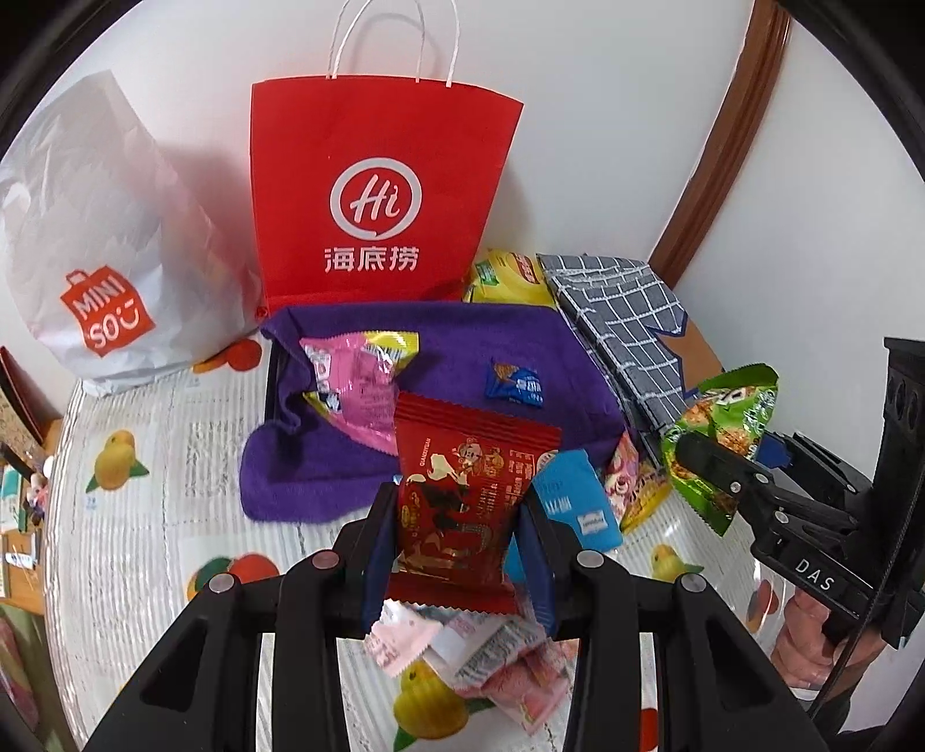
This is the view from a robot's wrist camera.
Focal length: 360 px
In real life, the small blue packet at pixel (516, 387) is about 58 millimeters long.
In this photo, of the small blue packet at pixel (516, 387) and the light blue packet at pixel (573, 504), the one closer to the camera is the light blue packet.
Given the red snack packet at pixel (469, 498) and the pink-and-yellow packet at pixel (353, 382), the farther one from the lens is the pink-and-yellow packet.
